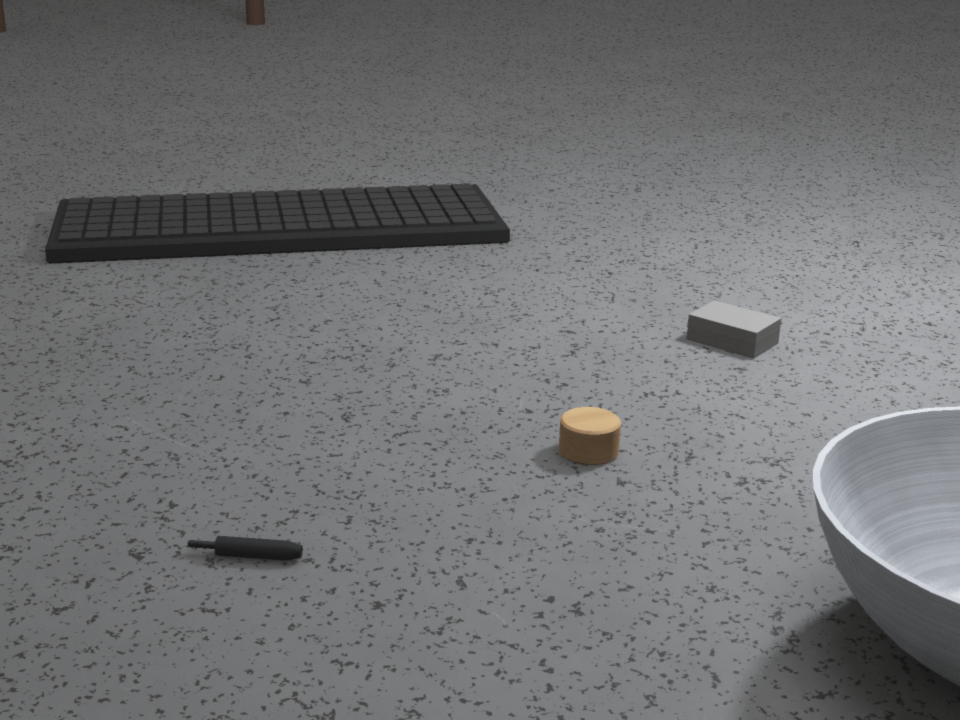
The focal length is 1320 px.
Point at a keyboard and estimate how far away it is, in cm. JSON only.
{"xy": [271, 222], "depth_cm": 104.6}
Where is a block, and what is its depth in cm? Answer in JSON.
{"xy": [733, 329], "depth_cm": 85.6}
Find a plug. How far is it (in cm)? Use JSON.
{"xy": [251, 548], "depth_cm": 61.4}
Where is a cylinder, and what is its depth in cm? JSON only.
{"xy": [589, 435], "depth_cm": 70.4}
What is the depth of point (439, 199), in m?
1.114
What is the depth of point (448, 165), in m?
1.283
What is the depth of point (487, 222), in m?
1.062
